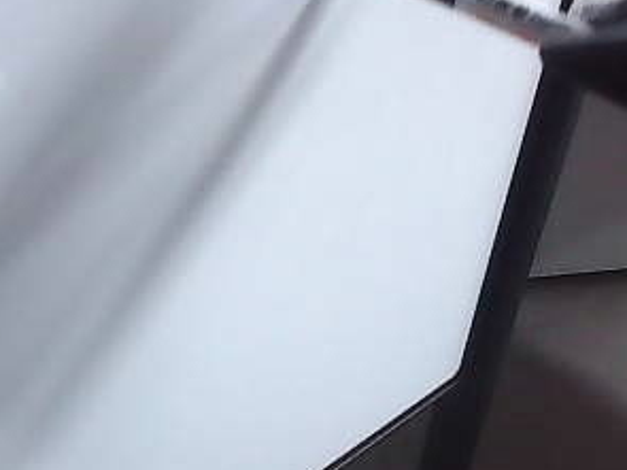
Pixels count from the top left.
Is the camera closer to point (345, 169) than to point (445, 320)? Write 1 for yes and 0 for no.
1

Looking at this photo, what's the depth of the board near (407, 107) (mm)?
534 mm.

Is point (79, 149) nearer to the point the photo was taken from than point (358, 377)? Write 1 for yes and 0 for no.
1

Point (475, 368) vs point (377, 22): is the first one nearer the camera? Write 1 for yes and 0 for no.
0

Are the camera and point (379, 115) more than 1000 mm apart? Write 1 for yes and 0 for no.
0

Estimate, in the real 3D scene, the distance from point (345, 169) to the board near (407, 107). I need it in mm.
50 mm.

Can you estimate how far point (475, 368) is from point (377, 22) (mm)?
394 mm.

